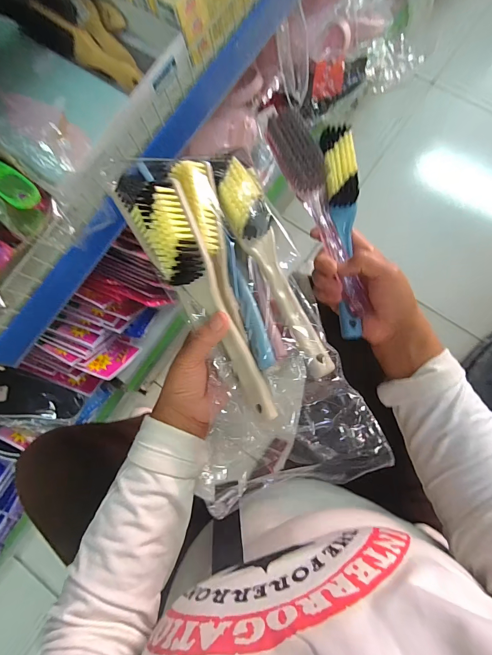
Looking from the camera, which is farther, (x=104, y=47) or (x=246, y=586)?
(x=104, y=47)

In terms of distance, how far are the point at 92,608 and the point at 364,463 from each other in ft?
0.834

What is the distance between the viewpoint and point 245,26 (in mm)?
471

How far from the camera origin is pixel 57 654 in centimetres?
23.8

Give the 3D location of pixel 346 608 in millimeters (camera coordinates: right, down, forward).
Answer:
(64, 178, 197)

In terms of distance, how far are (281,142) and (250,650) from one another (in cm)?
42.3

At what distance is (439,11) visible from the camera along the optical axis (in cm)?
107.8

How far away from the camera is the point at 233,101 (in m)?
0.633

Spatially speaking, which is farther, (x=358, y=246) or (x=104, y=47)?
(x=104, y=47)

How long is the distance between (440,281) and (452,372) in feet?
3.873

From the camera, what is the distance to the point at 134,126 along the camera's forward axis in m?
0.419

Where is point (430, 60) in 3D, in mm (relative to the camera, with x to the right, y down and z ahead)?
(614, -884, 1071)

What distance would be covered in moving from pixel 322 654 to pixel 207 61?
633mm

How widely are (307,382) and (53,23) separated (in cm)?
55.5

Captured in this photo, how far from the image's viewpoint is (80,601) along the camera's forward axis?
25.8 cm

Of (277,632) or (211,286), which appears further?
(211,286)

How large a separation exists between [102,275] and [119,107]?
1.158 feet

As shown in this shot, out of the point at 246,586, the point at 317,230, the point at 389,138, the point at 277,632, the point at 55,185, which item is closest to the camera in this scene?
the point at 277,632

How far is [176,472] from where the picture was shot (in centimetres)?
30.9

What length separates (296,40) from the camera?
680 mm

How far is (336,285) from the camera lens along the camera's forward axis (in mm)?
350

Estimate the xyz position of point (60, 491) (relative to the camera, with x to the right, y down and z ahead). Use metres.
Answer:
(-0.260, 0.231, 0.445)

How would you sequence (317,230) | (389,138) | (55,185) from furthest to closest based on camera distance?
(389,138)
(55,185)
(317,230)
